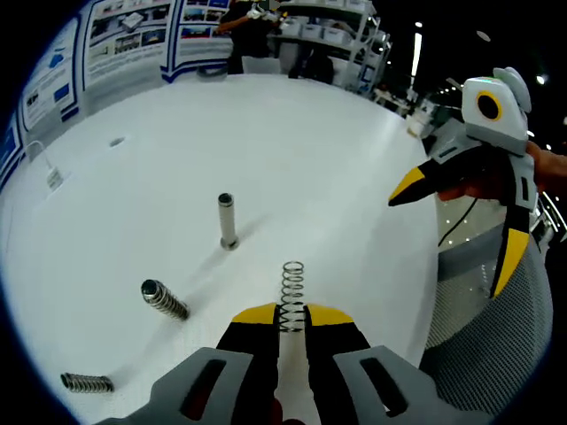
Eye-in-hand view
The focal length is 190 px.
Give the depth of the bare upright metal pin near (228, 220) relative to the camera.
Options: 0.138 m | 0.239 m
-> 0.138 m
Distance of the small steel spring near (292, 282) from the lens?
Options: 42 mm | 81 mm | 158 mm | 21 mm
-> 158 mm
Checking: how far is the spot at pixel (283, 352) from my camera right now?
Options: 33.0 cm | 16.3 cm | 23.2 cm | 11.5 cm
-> 11.5 cm
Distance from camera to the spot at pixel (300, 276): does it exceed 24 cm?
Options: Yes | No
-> No
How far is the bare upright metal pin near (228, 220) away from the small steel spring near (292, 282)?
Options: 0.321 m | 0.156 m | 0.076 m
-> 0.076 m
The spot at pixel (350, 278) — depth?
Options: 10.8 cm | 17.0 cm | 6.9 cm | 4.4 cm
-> 17.0 cm
